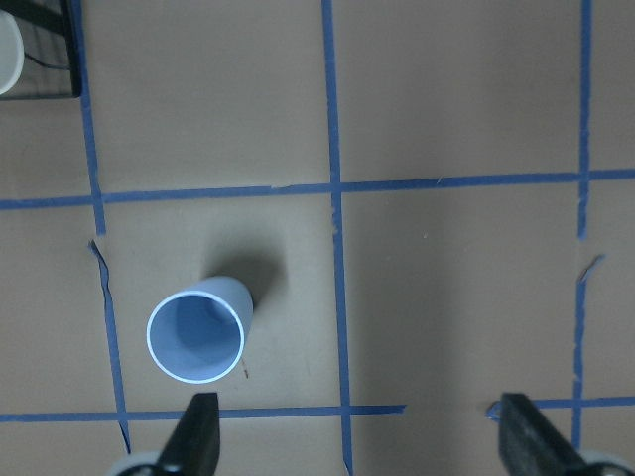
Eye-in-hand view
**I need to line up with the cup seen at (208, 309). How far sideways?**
11.4 centimetres to the left.

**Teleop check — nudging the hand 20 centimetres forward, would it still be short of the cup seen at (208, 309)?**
Yes.

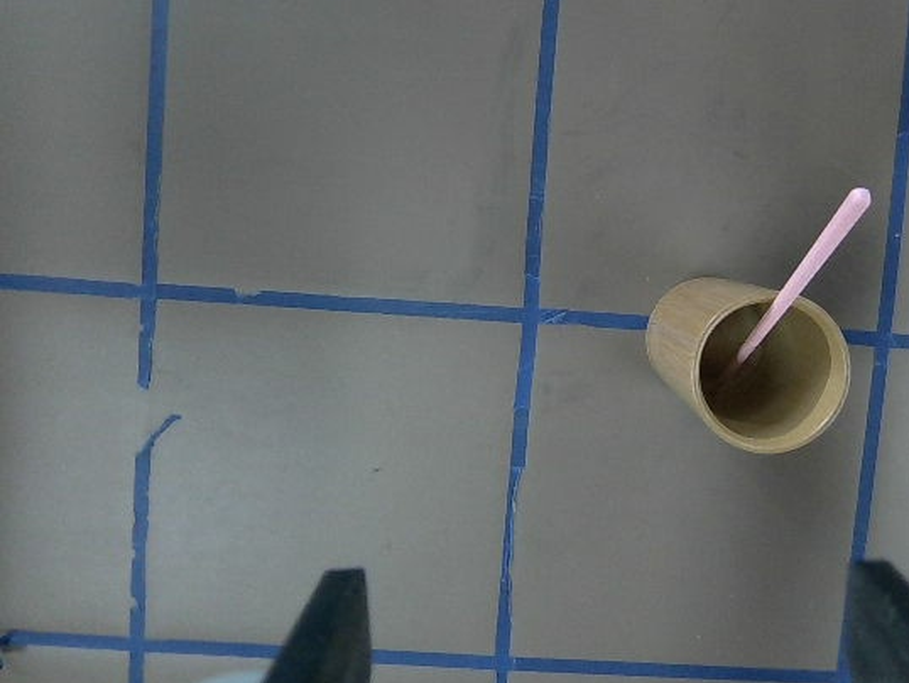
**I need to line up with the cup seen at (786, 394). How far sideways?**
12.6 centimetres to the right.

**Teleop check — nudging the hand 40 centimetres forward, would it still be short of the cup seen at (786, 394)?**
No.

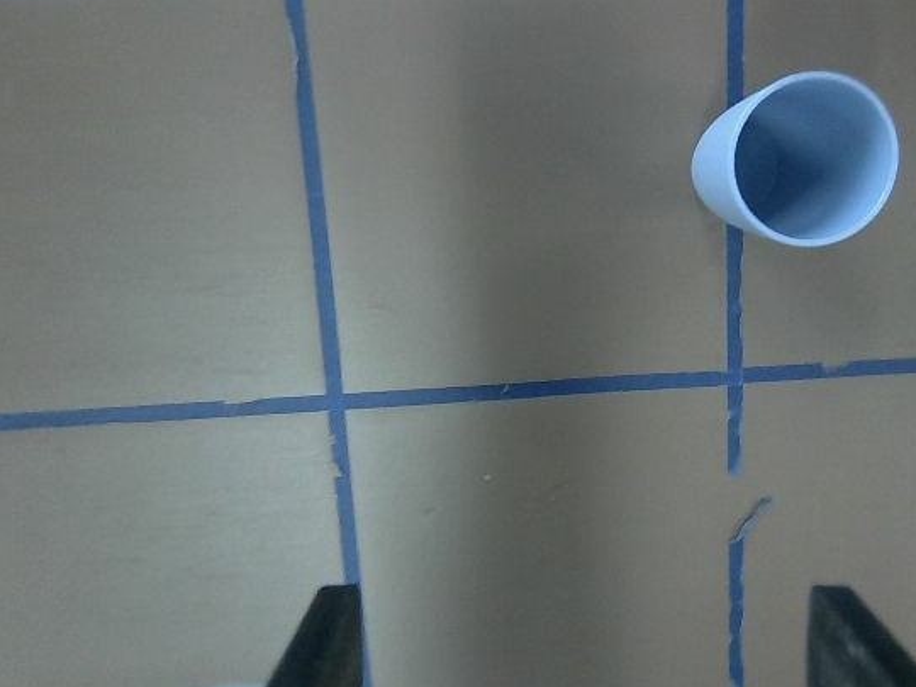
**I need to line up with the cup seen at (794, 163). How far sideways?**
14.4 centimetres to the right.

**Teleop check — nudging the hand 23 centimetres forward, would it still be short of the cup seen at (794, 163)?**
Yes.

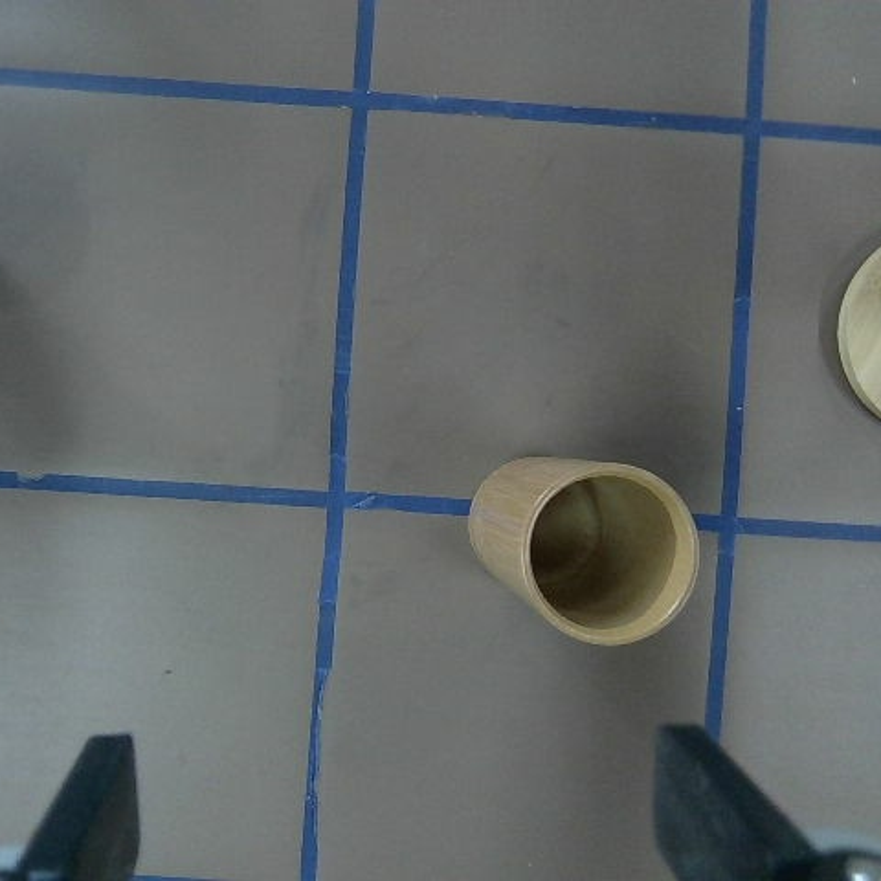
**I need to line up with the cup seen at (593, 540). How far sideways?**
14.3 centimetres to the right.

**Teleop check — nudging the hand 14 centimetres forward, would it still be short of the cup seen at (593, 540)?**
Yes.

